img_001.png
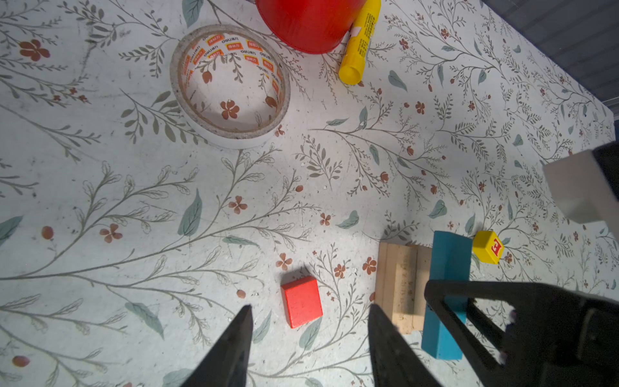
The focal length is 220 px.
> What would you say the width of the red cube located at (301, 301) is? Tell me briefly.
For the red cube located at (301, 301), the width is 3.1 centimetres.
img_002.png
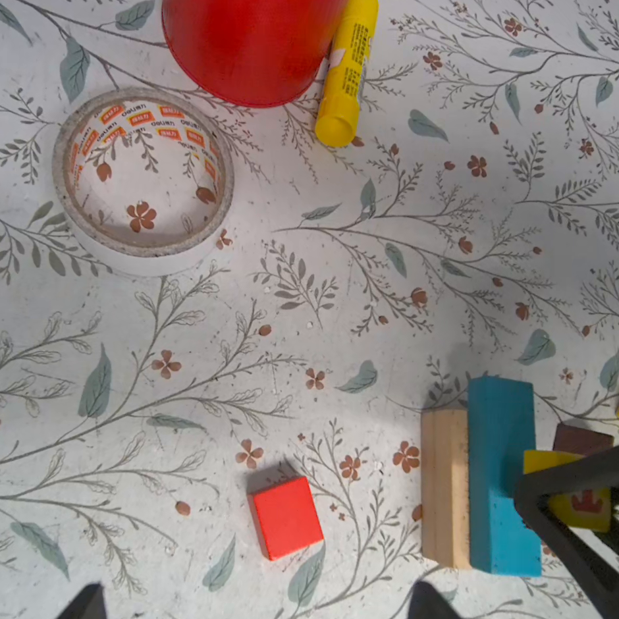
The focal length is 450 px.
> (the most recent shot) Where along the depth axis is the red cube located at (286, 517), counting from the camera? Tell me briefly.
The camera sees the red cube located at (286, 517) at a depth of 22.0 centimetres.
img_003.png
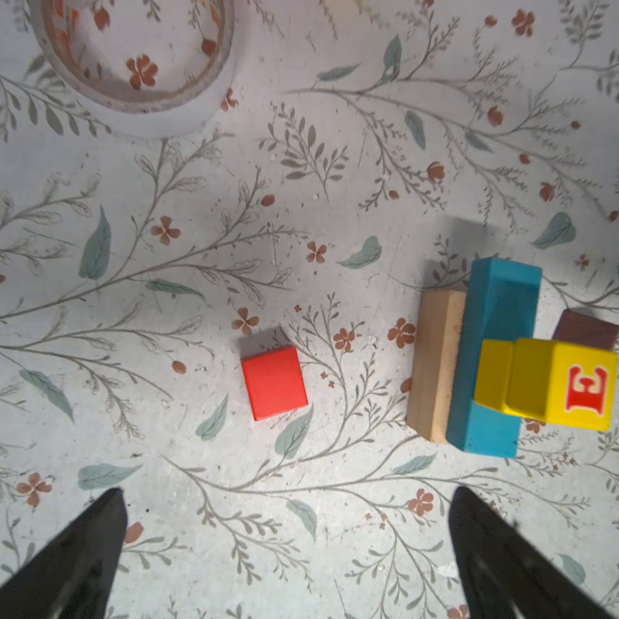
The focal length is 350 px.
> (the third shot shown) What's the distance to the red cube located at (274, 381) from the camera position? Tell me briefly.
The camera sees the red cube located at (274, 381) at a depth of 18.2 centimetres.
